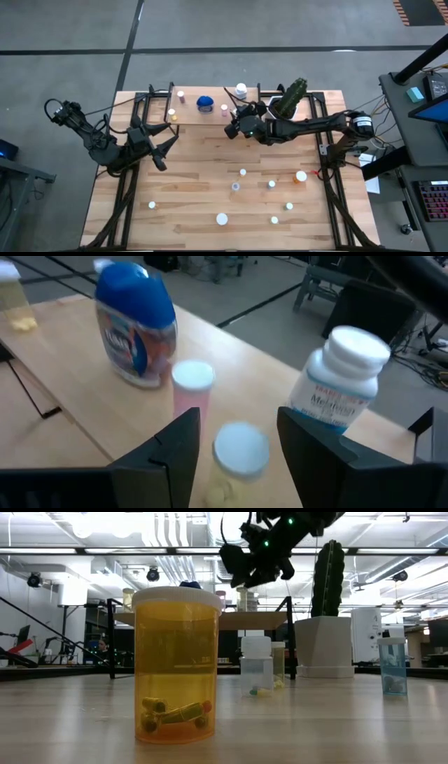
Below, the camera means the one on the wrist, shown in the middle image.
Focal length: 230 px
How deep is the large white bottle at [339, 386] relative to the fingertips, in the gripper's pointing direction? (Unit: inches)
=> 1.9 inches
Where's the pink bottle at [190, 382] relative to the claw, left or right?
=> left
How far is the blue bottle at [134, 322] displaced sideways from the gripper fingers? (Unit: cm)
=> 7.2 centimeters left
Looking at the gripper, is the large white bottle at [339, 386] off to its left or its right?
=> right
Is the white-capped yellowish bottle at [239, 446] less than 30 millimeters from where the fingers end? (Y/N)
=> Y
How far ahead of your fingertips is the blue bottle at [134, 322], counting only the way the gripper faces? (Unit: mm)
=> 66 millimeters
